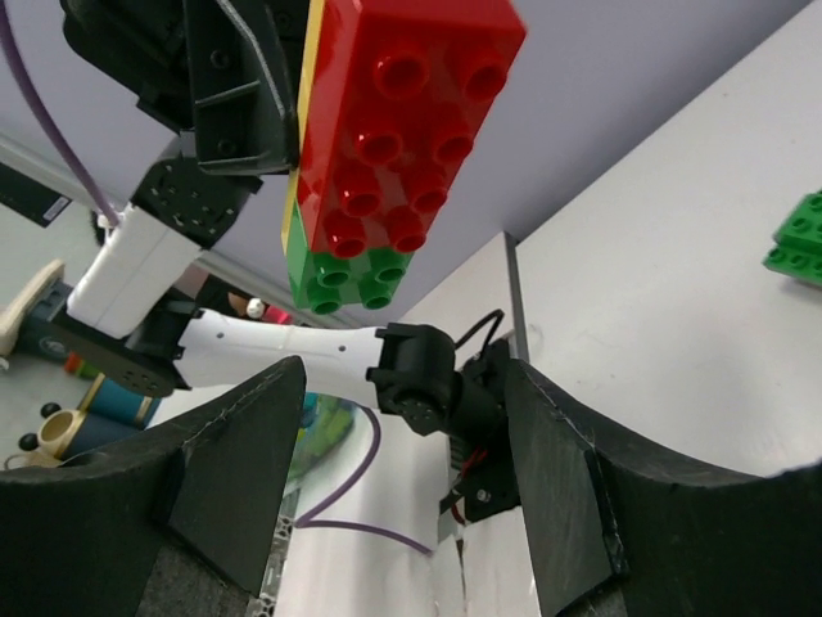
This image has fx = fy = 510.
### Right or left: which way to slide the gripper toward the green lego at (x=326, y=282)?
Left.

### Fingertips to the red lego at (x=412, y=71): how far (millimetres)?
85 millimetres.

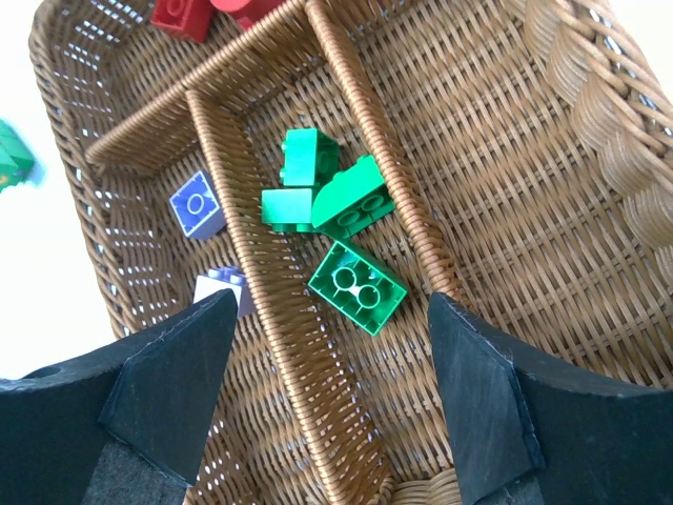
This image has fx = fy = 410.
### Right or left: which way to slide the gripper toward the wicker tray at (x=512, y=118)?
Right.

### Fingertips to the green brick at (x=351, y=279): how far (millimetres)?
82 millimetres.

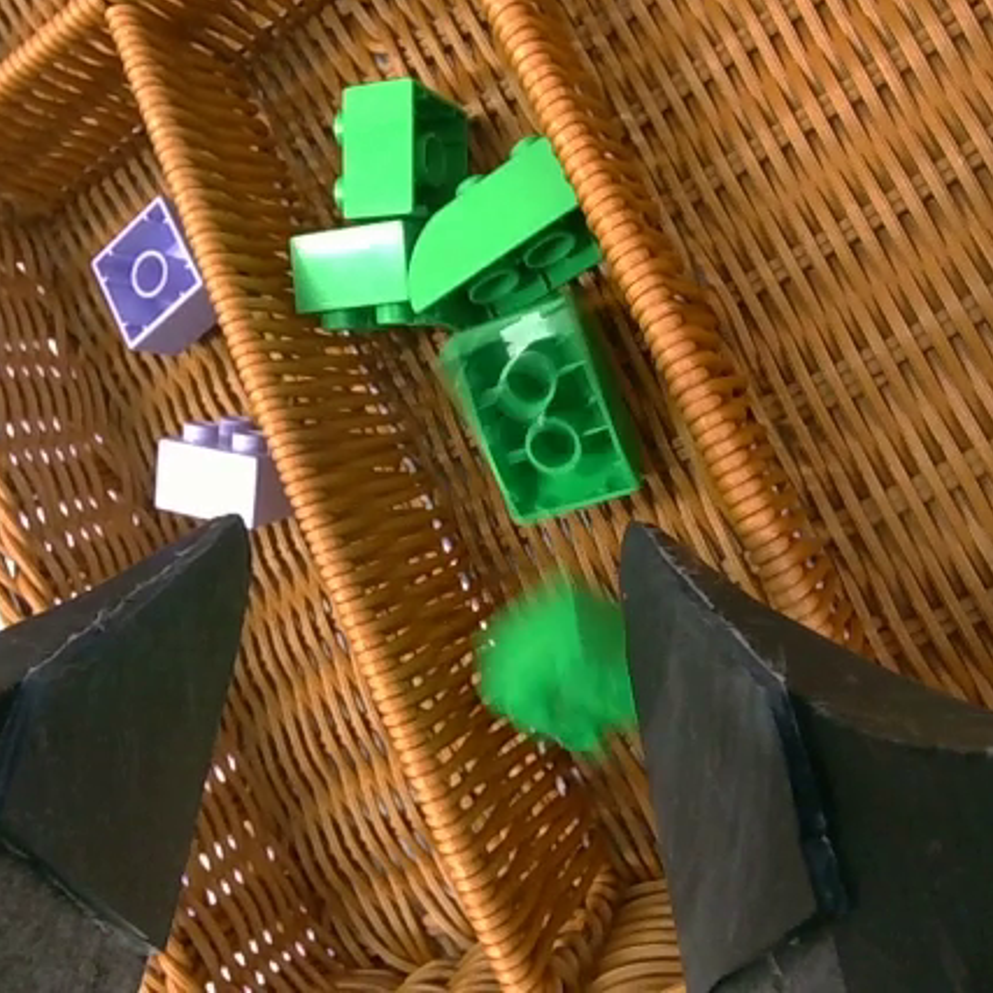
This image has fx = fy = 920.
### Right or left: which way to slide the gripper toward the wicker tray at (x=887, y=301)?
Right.

### Fingertips to the pale purple lego at (x=147, y=273): how far (millimetres)?
153 millimetres.

